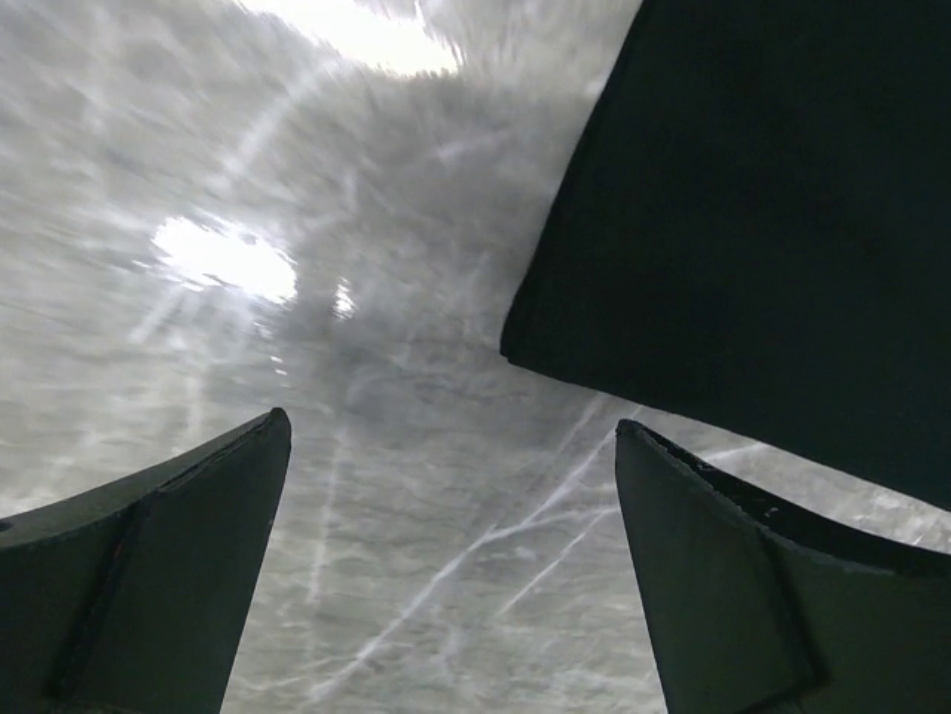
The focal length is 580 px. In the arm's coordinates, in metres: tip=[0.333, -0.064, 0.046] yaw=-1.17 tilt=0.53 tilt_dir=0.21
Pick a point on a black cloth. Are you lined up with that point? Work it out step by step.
Black cloth: at (740, 268)
Spot straight below the gripper: (442, 373)
Offset right in the image ~ 0.092 m
Offset up in the image ~ 0.034 m
Image right, in the arm's axes = (cos(yaw), sin(yaw)) = (cos(-1.17), sin(-1.17)) = (0.390, -0.921)
Image up, in the arm's axes = (-sin(yaw), cos(yaw)) = (0.921, 0.390)
Move = offset right * image right + offset up * image up = 0.092 * (0.390, -0.921) + 0.034 * (0.921, 0.390) = (0.067, -0.071) m
Goal = tip + move = (0.333, -0.064) + (0.067, -0.071) = (0.400, -0.135) m
Distance to move = sqrt(0.067**2 + (-0.071)**2) = 0.098 m
Lined up (within 0.02 m)? 0.098 >= 0.02, so no
